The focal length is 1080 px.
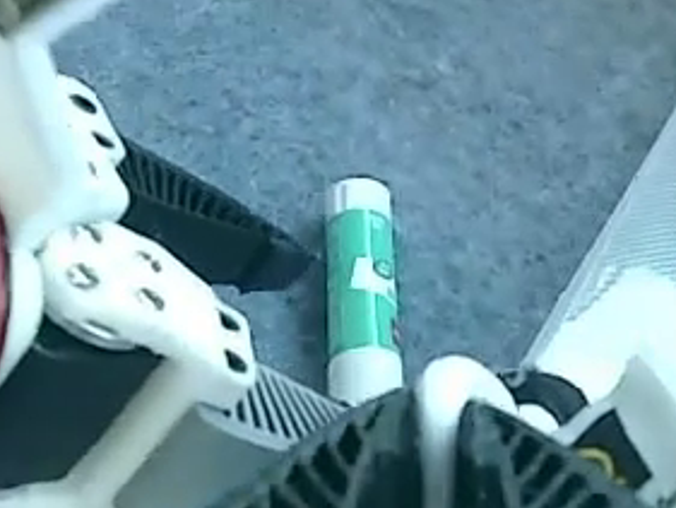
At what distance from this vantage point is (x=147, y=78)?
15.19 inches

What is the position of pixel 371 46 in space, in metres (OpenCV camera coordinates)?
(0.012, -0.074, 0.388)

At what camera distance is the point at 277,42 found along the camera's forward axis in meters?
0.393

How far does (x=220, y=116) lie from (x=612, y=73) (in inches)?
5.37

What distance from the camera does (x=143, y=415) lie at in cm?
17.1

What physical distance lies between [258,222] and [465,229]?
0.100 metres

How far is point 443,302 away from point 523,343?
2.7cm

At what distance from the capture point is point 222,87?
0.380 metres

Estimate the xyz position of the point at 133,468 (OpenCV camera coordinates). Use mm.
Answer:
(-31, 33, 175)

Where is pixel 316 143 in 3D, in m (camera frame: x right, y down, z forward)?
(-0.007, -0.037, 0.362)

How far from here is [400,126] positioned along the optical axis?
0.364 meters

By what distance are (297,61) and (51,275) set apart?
0.241 metres

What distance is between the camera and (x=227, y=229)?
24.5 cm

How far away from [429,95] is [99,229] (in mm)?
219

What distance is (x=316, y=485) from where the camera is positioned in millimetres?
110

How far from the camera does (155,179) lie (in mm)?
235

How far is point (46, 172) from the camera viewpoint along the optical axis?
150mm

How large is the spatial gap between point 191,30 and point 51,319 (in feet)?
0.839
